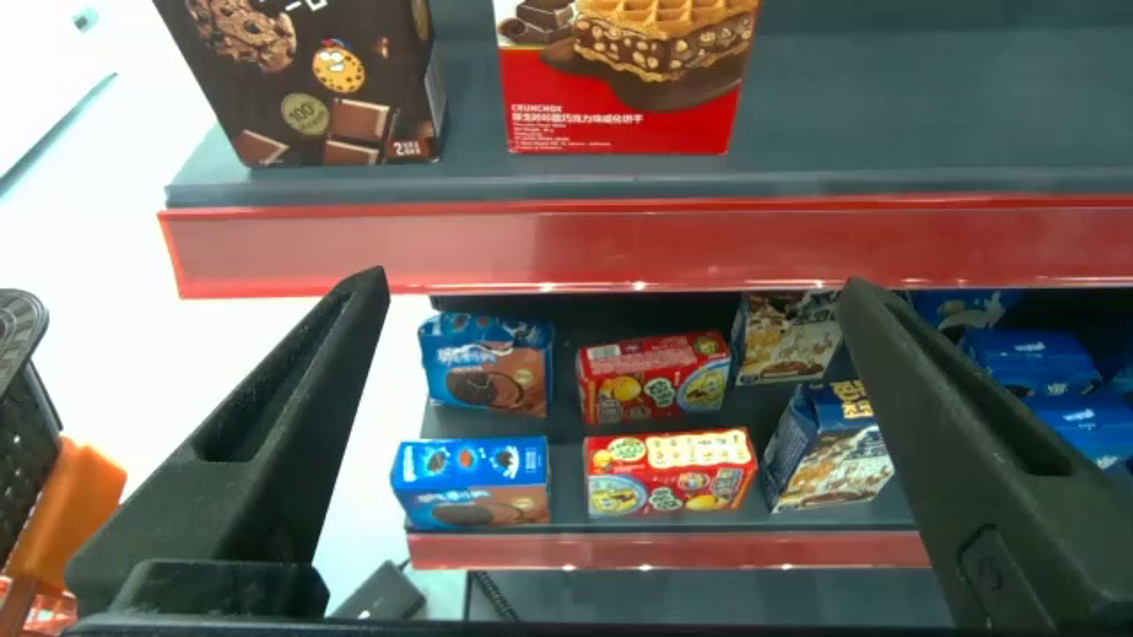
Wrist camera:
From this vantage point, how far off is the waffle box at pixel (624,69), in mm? 199 mm.
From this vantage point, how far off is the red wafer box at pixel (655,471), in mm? 457 mm.
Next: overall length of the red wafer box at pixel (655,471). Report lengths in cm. 13.4 cm.
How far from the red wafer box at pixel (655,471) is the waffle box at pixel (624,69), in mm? 332 mm.
